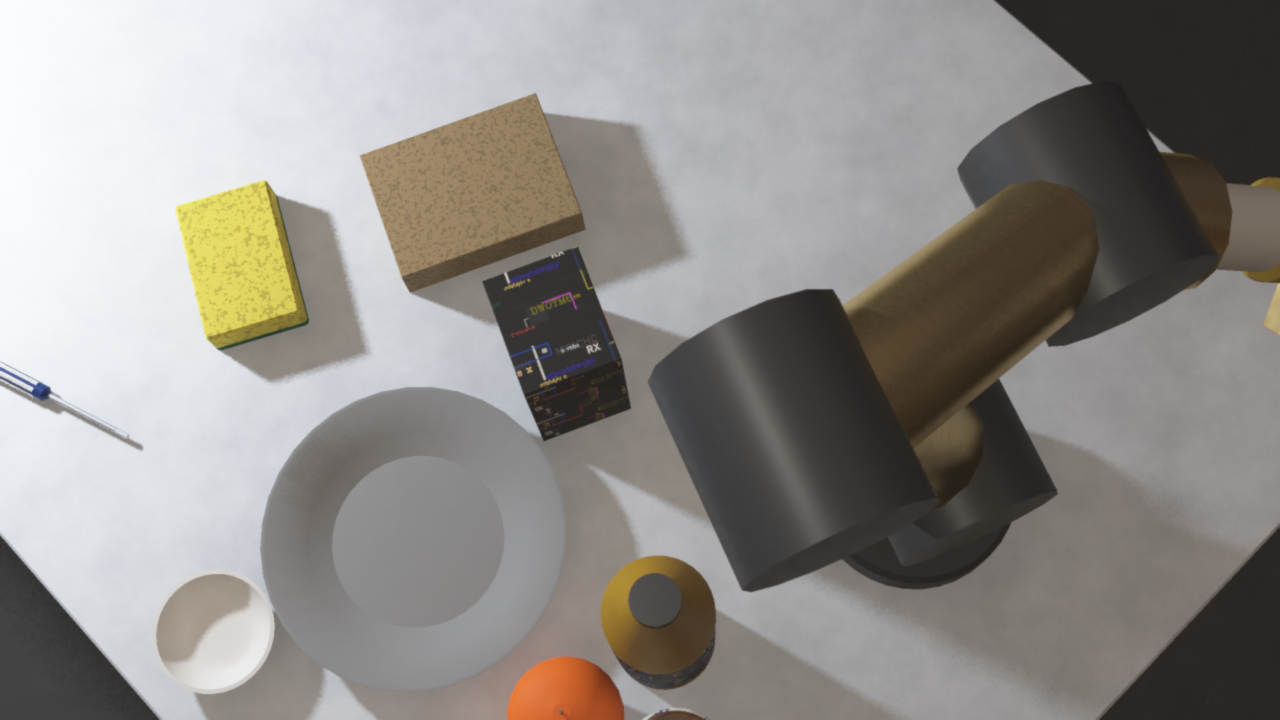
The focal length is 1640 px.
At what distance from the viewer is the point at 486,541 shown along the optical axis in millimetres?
1125

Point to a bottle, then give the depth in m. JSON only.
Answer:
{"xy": [660, 621], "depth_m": 0.916}

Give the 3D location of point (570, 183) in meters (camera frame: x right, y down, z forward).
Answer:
(-0.049, -0.125, 1.163)

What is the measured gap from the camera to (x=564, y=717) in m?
1.03

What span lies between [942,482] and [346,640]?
43.7 centimetres

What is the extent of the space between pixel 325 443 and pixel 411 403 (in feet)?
0.21

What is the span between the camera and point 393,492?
1137mm

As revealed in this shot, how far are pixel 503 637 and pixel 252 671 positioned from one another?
169 mm

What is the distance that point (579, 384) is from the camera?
3.433 feet

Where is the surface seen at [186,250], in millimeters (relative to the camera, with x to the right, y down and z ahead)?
(-323, -78, 1167)

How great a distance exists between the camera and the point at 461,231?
115.6 cm

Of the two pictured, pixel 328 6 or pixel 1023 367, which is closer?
pixel 1023 367

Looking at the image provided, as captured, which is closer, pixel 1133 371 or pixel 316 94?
pixel 1133 371

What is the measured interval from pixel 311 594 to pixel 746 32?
51.9cm

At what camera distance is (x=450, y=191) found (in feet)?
3.82

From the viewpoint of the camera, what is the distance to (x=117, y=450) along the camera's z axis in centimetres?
115.8

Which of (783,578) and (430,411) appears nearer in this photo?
(783,578)

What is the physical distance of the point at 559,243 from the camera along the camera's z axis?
1.19 meters
